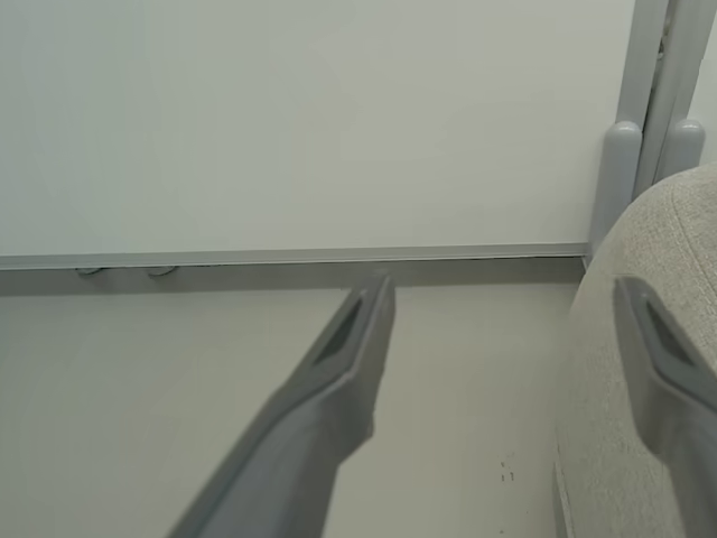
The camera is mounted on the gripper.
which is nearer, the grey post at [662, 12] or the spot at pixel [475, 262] grey post at [662, 12]
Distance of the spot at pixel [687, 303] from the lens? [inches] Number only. 8.8
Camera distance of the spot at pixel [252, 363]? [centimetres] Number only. 65.7
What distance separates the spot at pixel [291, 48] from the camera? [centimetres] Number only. 52.7
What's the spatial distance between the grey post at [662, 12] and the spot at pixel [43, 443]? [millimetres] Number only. 733
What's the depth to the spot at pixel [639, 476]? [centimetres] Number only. 22.1
